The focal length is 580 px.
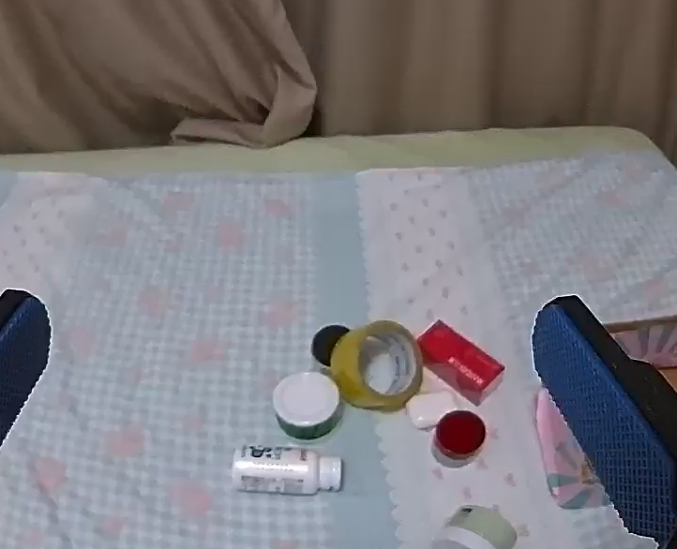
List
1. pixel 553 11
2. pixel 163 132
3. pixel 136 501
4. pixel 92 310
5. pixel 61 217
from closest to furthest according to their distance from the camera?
pixel 136 501
pixel 92 310
pixel 61 217
pixel 553 11
pixel 163 132

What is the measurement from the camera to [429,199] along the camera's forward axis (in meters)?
0.862

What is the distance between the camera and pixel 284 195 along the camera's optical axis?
0.875m

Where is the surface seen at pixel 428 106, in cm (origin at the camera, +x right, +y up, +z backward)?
(16.8, 30.5, -102.8)

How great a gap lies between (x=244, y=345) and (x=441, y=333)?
9.18 inches

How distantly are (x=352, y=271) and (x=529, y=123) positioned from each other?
22.21 inches

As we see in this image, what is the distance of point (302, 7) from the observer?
877 mm

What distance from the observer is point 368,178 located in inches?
35.11

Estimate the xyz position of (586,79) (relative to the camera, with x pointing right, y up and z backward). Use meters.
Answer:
(0.507, 0.367, -1.042)

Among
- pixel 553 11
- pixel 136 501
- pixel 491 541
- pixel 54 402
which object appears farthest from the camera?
pixel 553 11

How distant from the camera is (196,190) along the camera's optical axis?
884 millimetres

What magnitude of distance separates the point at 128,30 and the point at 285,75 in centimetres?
27.5

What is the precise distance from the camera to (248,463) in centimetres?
54.8

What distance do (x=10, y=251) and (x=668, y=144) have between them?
1.247 metres

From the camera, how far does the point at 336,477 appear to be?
0.556 meters

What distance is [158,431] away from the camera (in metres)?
0.613

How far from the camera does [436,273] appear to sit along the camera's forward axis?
771 millimetres

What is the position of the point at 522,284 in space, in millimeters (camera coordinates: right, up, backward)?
(244, -20, -749)

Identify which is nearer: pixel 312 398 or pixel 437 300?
pixel 312 398

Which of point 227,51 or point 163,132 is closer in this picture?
point 227,51

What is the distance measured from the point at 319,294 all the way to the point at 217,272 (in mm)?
144

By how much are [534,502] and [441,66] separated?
2.419 ft

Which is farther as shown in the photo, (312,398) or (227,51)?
(227,51)
